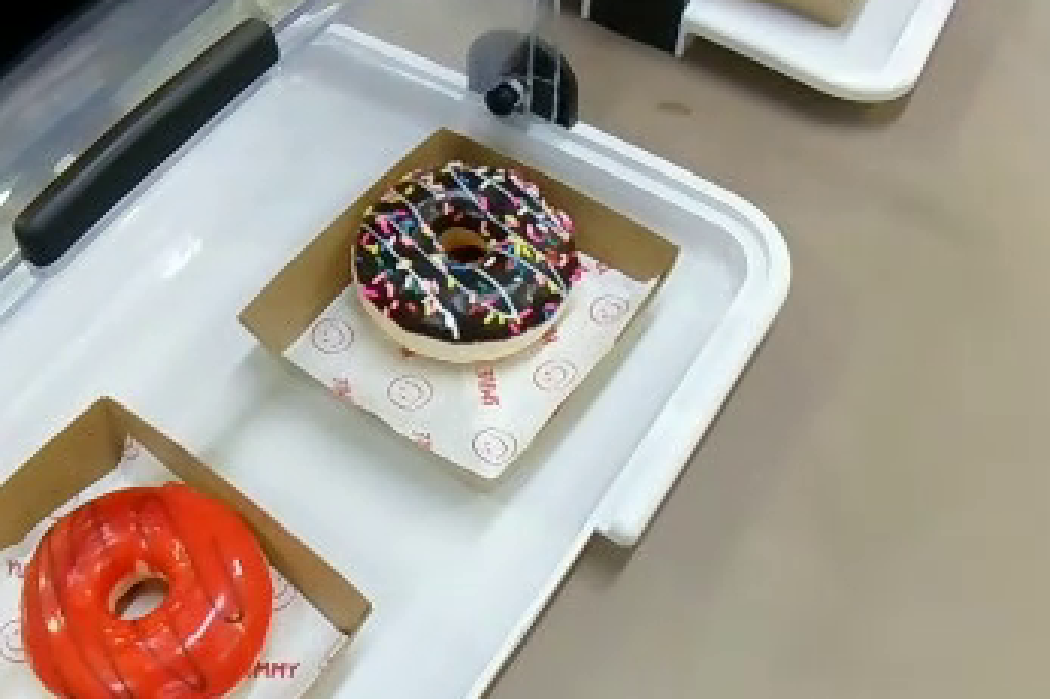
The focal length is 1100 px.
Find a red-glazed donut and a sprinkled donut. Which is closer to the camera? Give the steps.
Red-glazed donut: pixel (149, 670), depth ≈ 35.9 cm
Sprinkled donut: pixel (467, 270), depth ≈ 44.3 cm
Compare the depths: 35.9 < 44.3
Closer: red-glazed donut
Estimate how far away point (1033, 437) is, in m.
0.45
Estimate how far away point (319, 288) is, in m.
0.46
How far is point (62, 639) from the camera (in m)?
0.36
